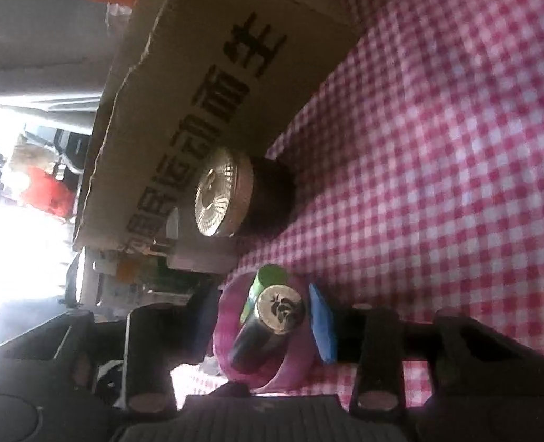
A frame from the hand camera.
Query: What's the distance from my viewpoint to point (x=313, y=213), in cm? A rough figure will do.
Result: I'd say 22 centimeters.
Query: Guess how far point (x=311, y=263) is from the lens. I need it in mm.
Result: Approximately 212 millimeters.
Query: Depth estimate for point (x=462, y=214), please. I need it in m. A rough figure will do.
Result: It's roughly 0.13 meters from the lens.
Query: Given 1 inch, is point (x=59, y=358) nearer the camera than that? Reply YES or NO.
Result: NO
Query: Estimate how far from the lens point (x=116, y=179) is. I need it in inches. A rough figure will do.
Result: Maybe 11 inches.
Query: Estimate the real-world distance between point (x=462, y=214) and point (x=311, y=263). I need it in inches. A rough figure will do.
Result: They're about 4 inches apart.
